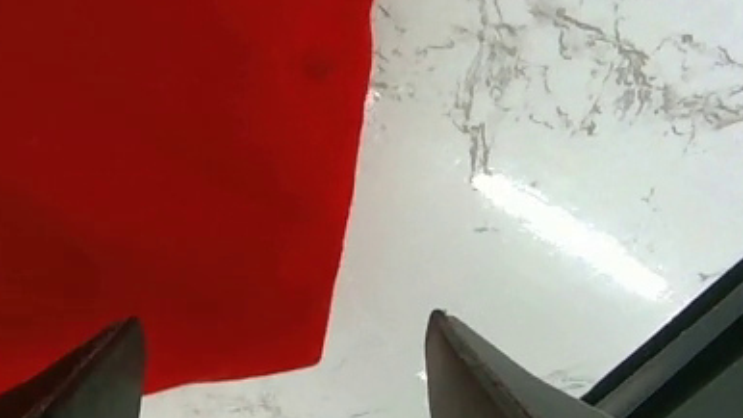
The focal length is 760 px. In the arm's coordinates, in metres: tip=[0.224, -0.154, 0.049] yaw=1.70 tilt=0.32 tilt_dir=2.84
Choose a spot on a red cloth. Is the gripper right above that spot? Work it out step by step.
Red cloth: at (16, 39)
Where the gripper would land: (262, 235)
Error right in the image ≈ -0.046 m
Error up in the image ≈ 0.050 m
Image right, in the arm's axes = (cos(yaw), sin(yaw)) = (cos(1.70), sin(1.70)) = (-0.129, 0.992)
Image up, in the arm's axes = (-sin(yaw), cos(yaw)) = (-0.992, -0.129)
Move = error right × image right + error up × image up = -0.046 × (-0.129, 0.992) + 0.050 × (-0.992, -0.129) = (-0.044, -0.052) m
Goal = tip + move = (0.224, -0.154) + (-0.044, -0.052) = (0.180, -0.206) m
Length of the move = √((-0.044)² + (-0.052)²) = 0.068 m
Lined up (within 0.02 m)? 0.068 ≥ 0.02, so no
